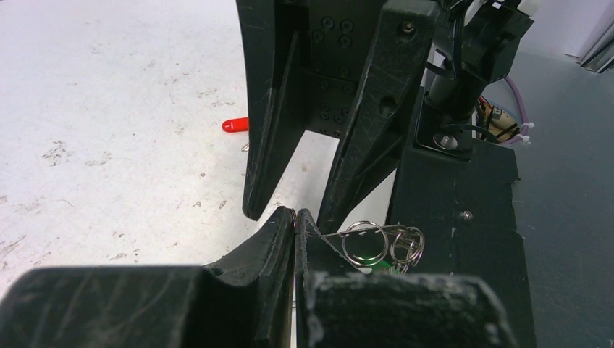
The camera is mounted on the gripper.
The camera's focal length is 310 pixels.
Prompt: Which has the lower depth value, the point at (394, 208) or the point at (45, 64)? Tell me briefly.
Response: It's the point at (394, 208).

Prompt: Which has the lower depth value, the point at (129, 36) or the point at (63, 100)? Tell me briefly.
Response: It's the point at (63, 100).

Prompt: Which has the lower depth value, the point at (533, 196) or the point at (574, 135)? Tell me briefly.
Response: It's the point at (533, 196).

Prompt: How far is the point at (533, 196) located from the point at (394, 208)? Tell me briefly.
Response: It comes to 169 millimetres.

Prompt: what is distance between the point at (129, 36) and the point at (261, 325)
Tell me briefly.
Response: Around 574 millimetres, point to point.

Prompt: how about the point at (261, 325), is it farther than 30 millimetres from the camera
Response: yes

